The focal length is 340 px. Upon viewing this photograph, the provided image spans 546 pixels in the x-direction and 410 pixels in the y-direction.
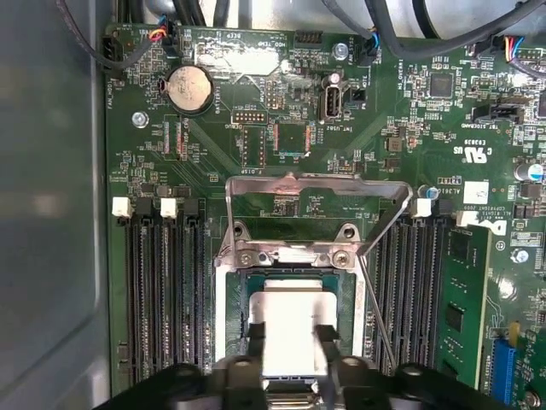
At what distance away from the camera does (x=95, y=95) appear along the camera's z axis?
0.154 m

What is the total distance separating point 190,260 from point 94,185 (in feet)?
0.187

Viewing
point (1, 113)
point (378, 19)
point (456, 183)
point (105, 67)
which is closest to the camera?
point (1, 113)

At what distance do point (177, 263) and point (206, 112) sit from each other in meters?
0.075

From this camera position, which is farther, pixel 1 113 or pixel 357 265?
pixel 357 265

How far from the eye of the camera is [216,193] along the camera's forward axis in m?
0.167

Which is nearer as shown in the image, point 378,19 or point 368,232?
point 378,19

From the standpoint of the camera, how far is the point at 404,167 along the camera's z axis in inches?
6.75

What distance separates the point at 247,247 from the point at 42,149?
0.093 m

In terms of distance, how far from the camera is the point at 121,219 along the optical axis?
151mm

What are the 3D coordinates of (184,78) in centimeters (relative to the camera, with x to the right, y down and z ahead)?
(-4.1, -6.0, 15.5)

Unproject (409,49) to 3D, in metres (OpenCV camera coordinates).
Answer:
(0.063, -0.074, 0.154)

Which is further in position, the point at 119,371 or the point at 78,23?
the point at 119,371

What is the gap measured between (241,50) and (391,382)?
151 millimetres

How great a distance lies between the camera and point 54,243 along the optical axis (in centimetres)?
12.5

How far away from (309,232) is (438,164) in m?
0.075

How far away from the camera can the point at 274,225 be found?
0.170 meters

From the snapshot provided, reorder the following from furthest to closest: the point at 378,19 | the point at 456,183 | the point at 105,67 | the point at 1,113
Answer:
the point at 456,183 > the point at 105,67 > the point at 378,19 > the point at 1,113

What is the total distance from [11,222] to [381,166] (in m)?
0.154

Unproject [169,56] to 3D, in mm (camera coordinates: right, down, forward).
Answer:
(-49, -72, 159)

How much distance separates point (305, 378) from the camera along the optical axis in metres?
0.172

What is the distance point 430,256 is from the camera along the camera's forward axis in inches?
6.75

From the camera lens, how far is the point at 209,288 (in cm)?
16.9
